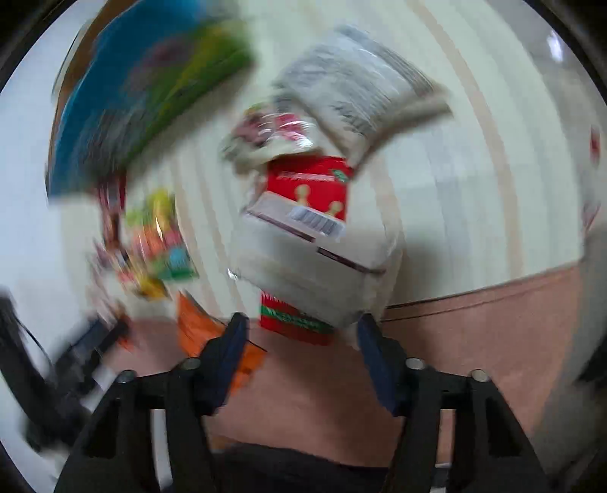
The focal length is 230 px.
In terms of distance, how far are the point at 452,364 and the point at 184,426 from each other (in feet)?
0.580

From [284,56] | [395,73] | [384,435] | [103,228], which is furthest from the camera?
[103,228]

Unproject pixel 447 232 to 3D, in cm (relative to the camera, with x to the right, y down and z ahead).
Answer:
(9.2, -1.5, 12.6)

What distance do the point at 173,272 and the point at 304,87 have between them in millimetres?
220

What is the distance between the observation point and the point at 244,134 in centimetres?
14.8

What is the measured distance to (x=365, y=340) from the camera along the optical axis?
96 mm

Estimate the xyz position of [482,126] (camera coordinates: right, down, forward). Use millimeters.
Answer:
(116, -84, 99)

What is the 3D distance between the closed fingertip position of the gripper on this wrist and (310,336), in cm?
5.7

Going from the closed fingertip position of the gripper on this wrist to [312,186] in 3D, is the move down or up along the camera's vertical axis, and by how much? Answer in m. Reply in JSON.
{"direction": "up", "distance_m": 0.083}

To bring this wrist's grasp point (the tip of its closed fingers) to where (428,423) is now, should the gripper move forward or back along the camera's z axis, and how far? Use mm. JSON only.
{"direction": "back", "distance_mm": 85}

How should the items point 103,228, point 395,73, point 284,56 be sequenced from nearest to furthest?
point 395,73
point 284,56
point 103,228

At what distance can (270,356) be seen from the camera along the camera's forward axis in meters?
0.203

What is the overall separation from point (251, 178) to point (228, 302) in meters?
0.114

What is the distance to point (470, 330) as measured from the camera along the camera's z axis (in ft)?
0.421

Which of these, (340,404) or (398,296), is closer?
(398,296)

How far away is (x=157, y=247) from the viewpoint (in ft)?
0.738

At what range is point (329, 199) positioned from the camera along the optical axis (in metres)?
0.148

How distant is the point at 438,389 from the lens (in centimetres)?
5.6

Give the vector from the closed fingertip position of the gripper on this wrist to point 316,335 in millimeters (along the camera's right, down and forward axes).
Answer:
(10, 25, 48)

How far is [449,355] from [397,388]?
4.39 inches

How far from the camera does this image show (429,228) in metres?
0.131

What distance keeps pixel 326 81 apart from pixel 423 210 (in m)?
0.110

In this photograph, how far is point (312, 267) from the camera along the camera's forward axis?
0.127 metres

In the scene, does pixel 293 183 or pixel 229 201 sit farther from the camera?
pixel 229 201

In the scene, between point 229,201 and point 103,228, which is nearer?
point 229,201

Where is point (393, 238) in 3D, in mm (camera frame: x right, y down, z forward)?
(58, -12, 141)

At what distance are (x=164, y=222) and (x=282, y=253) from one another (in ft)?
0.545
